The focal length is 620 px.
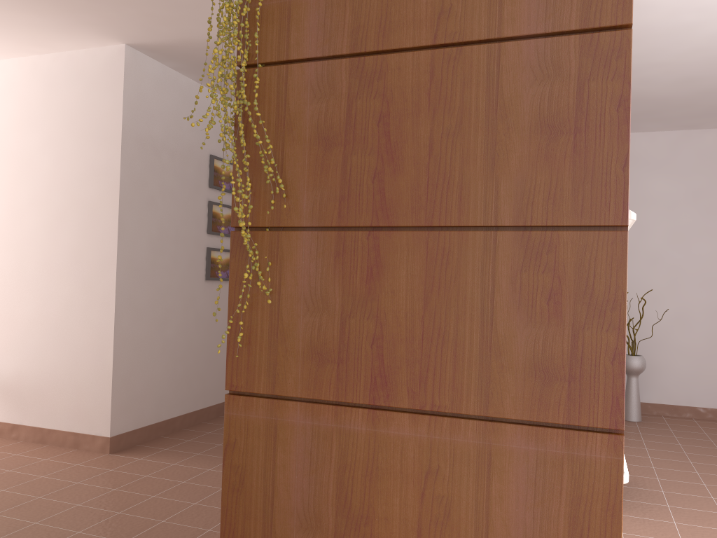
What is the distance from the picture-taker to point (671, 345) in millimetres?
5417

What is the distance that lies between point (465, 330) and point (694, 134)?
5.07 metres

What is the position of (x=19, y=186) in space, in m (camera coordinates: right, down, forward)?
(-2.22, -0.54, 4.06)

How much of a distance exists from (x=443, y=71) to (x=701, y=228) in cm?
488

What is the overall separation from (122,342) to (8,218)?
1.19 metres

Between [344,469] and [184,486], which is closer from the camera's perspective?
[344,469]

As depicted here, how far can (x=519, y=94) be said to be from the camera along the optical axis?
4.26ft

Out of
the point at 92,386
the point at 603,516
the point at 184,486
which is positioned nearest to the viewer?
the point at 603,516

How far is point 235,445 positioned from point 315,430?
22cm

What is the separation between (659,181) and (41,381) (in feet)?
16.9

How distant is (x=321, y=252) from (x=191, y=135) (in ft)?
11.0

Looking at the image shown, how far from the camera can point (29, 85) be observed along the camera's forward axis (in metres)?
4.07

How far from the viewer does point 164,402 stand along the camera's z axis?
13.9 feet

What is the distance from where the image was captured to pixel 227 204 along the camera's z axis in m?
4.93

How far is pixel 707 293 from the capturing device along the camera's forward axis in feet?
17.5

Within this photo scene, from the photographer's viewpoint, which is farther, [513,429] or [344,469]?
[344,469]

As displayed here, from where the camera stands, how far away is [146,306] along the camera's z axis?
13.3 ft

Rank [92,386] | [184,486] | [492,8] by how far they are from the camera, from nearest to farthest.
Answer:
[492,8] → [184,486] → [92,386]

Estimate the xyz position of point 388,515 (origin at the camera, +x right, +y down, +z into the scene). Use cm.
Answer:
(7, 54, 137)

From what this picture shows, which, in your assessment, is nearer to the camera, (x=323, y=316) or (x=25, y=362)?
(x=323, y=316)

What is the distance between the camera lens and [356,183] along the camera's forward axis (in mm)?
1418

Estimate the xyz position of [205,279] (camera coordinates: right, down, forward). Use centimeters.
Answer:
(-115, 8, 466)

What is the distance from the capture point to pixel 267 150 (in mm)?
1499
